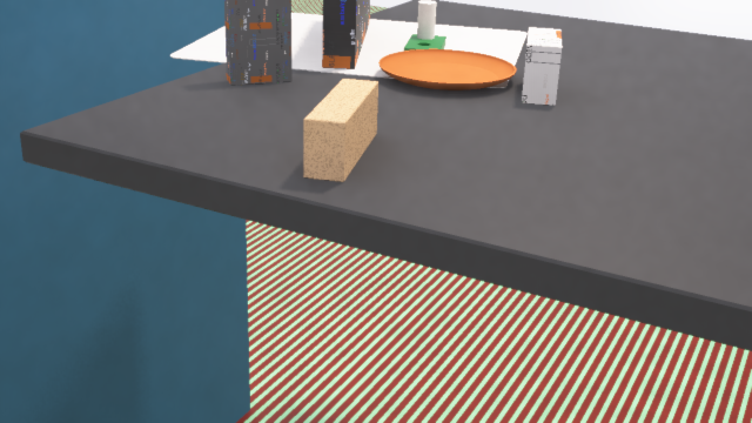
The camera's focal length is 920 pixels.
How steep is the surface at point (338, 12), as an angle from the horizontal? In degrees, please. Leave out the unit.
90
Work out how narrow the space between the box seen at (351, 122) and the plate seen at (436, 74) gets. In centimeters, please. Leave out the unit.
13.8
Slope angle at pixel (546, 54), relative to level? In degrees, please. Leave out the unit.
90
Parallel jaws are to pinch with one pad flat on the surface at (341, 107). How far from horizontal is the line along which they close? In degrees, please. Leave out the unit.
90
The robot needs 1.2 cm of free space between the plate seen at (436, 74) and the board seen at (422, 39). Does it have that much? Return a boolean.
False
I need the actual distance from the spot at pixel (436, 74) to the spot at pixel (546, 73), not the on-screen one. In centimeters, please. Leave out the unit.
14.0
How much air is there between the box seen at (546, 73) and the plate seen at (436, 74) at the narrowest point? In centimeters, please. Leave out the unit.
0.9
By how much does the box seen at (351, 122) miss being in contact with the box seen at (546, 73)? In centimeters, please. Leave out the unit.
18.3
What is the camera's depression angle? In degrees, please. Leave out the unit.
23
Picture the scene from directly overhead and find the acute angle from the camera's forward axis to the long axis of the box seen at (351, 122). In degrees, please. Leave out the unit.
11
